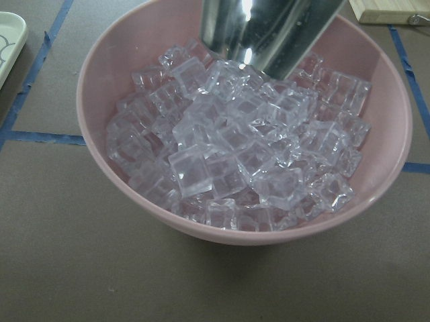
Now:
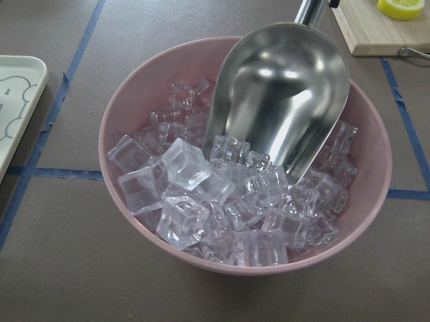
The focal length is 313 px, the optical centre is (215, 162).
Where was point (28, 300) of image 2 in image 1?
out of view
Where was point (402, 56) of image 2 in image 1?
[411, 24]
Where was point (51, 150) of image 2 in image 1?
[28, 113]
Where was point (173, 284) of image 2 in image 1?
[159, 257]
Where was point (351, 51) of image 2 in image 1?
[358, 19]
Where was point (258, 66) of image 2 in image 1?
moved
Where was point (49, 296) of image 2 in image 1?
[21, 268]
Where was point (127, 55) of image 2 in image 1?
[115, 15]
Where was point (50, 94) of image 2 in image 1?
[29, 54]
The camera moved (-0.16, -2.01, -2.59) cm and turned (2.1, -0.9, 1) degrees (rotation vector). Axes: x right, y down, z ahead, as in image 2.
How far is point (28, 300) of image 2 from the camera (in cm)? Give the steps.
Match in image 1: out of view, so can't triangulate
Depth by eye: about 24.4 cm
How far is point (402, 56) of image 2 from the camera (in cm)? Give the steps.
Match in image 1: (411, 24)
Lens distortion: small
With the camera's turn undone = (411, 24) rotated by (-2.1, 0.9, -1) degrees = (412, 33)
Shift in y = 33 - 56 = -23 px
Pixels from centre = 33 - 162 = -129 px
Depth = (focal length * move down - pixels from centre * move ahead) / shift = (313 * (-2.01) - (-129) * (-2.59)) / (-23) = (-629.13 - 334.11) / (-23) = -963.24 / (-23) = 41.9 cm
